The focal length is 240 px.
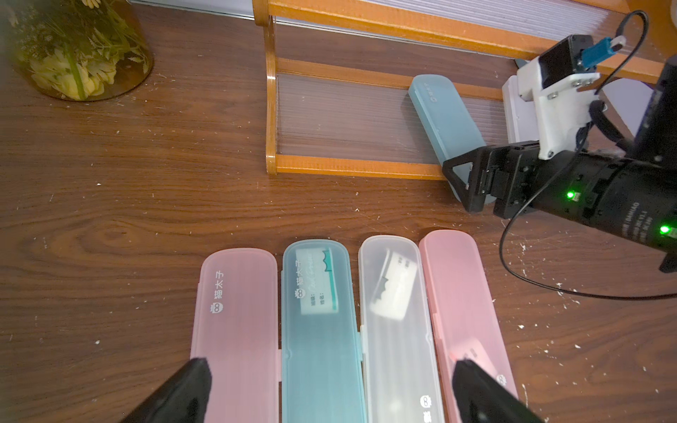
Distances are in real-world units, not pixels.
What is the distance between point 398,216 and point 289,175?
155mm

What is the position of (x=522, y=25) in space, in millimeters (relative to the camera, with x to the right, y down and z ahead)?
(197, -205, 256)

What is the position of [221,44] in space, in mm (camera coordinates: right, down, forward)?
(-190, -281, 385)

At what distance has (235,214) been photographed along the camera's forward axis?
282 mm

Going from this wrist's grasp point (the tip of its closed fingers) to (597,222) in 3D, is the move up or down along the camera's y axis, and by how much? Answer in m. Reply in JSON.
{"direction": "up", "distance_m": 0.057}

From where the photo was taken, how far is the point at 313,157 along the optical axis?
1.002 ft

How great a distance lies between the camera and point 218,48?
1.248 ft

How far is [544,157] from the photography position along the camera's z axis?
227mm

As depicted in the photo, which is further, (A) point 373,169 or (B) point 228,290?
(A) point 373,169

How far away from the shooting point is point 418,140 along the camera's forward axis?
0.379 meters

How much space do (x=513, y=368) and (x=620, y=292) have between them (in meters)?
0.238

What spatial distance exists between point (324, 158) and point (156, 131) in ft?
0.709

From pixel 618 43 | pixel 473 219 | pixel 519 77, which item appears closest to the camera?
pixel 618 43

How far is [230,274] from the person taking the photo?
0.783 ft

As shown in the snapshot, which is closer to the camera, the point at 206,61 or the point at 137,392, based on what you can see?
the point at 137,392

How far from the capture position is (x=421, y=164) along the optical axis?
0.336 metres

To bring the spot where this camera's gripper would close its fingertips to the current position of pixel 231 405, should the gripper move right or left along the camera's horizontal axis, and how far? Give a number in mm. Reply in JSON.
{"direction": "left", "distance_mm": 91}

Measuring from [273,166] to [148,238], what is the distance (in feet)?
0.495

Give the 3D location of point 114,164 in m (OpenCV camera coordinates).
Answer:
(-0.262, -0.072, 0.277)

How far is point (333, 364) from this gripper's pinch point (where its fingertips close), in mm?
148

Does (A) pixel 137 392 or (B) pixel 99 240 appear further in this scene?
(B) pixel 99 240

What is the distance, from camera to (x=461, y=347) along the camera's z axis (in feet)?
0.829

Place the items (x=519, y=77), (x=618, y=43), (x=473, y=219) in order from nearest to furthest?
(x=618, y=43) < (x=519, y=77) < (x=473, y=219)

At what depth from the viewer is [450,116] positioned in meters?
0.367

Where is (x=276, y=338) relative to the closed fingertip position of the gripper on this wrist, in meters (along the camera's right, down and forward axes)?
(-0.059, 0.046, 0.131)

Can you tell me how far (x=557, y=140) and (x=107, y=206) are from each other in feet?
1.517

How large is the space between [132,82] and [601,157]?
0.523 meters
